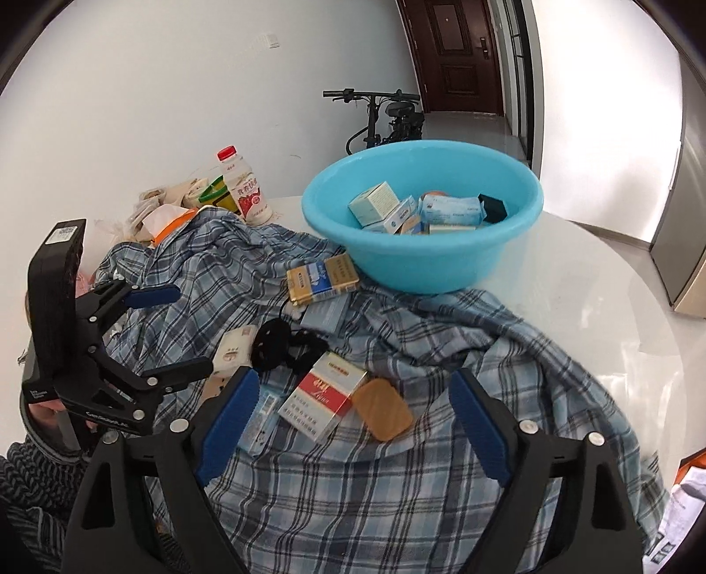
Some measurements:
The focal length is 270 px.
Between the surface at (410, 509) and the surface at (403, 459), the distance is 52 millimeters.
In this image, the depth of the surface at (452, 172) is roughly 392 millimeters.
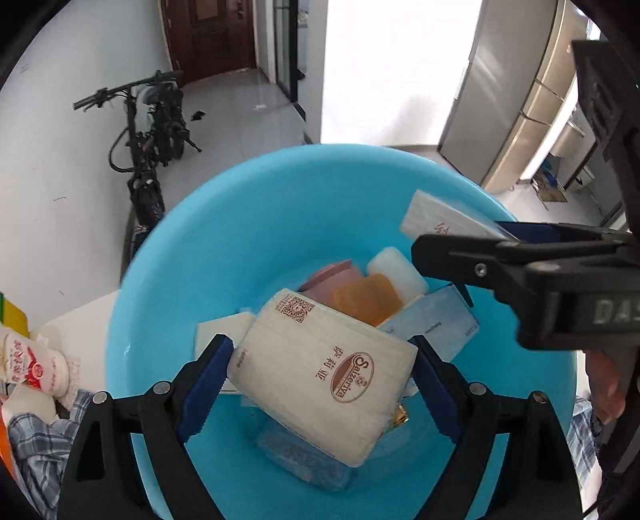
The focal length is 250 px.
Between the surface at (277, 83) and the surface at (387, 68), the distance is 1889 millimeters.
In this image, the depth of the surface at (277, 83) is roughly 2233 millimeters.
